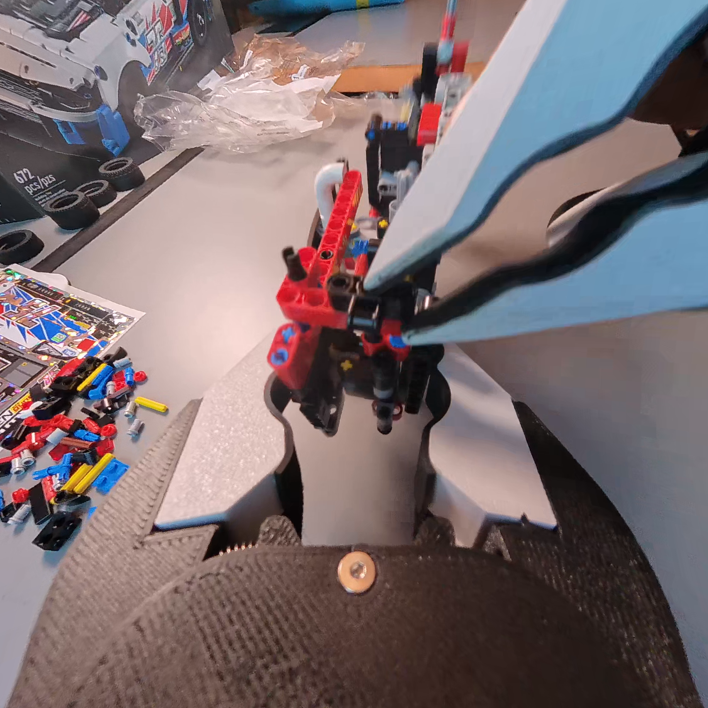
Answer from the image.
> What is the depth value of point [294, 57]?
Roughly 0.476 metres.
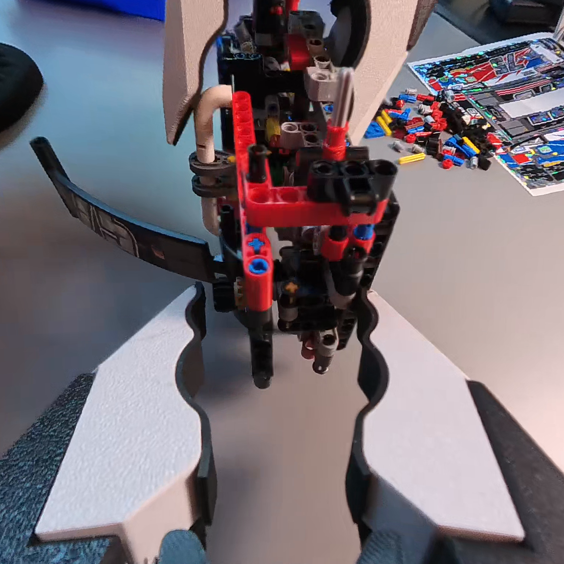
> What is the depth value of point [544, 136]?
Roughly 0.356 metres.
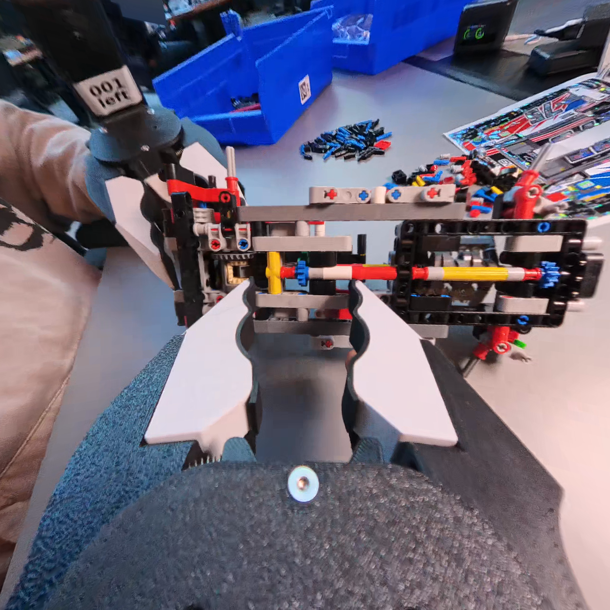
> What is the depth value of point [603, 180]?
Roughly 0.223 metres.
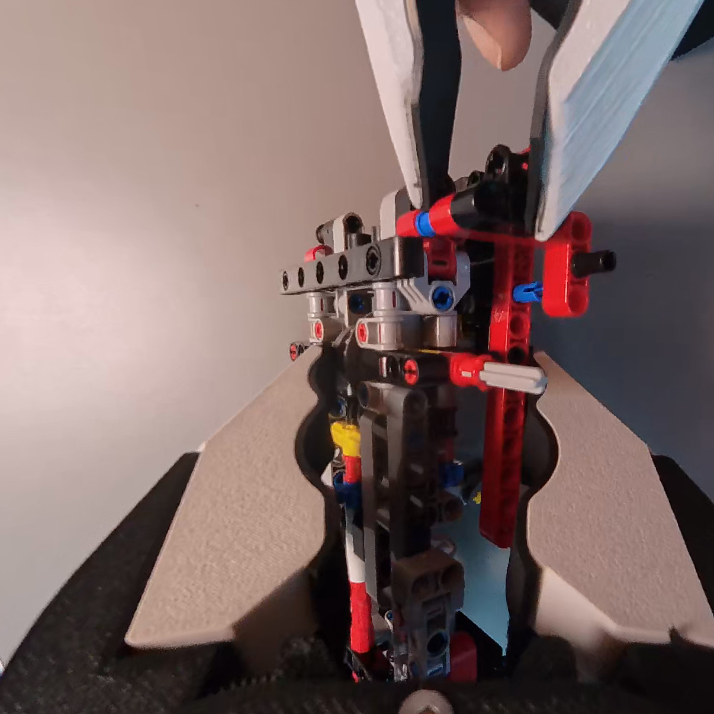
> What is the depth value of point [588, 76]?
Roughly 0.069 metres.
